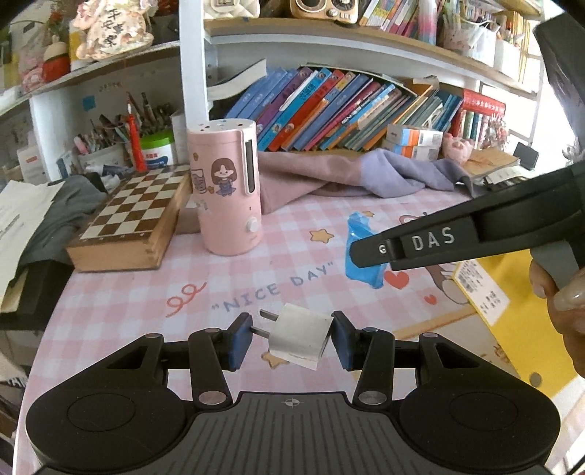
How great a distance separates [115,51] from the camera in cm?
29.3

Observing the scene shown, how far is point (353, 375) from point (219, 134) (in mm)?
268

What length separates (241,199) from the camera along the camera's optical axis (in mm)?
310

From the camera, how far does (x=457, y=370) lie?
64mm

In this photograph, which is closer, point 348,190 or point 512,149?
point 348,190

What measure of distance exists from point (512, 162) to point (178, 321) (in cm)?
77.3

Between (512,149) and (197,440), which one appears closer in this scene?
(197,440)

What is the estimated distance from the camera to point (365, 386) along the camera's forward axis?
6.5 cm

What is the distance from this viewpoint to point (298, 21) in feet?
1.147

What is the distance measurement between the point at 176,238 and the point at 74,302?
0.600 ft

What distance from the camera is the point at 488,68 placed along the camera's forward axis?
412 millimetres

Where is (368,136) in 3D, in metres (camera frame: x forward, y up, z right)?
(0.585, 0.272, 0.177)

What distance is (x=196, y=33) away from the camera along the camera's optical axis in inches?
12.64

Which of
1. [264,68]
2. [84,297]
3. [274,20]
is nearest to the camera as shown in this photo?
[84,297]

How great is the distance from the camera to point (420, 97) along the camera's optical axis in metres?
0.526

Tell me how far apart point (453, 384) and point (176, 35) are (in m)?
0.621

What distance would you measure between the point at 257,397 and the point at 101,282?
34.7 cm

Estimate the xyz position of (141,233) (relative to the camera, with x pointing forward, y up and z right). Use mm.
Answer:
(306, 23, -191)

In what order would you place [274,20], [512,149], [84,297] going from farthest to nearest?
[512,149] > [274,20] > [84,297]

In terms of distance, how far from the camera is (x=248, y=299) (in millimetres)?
293

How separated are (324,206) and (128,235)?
1.027 ft

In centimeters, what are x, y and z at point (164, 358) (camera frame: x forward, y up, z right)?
(8.4, -3.8, -4.6)
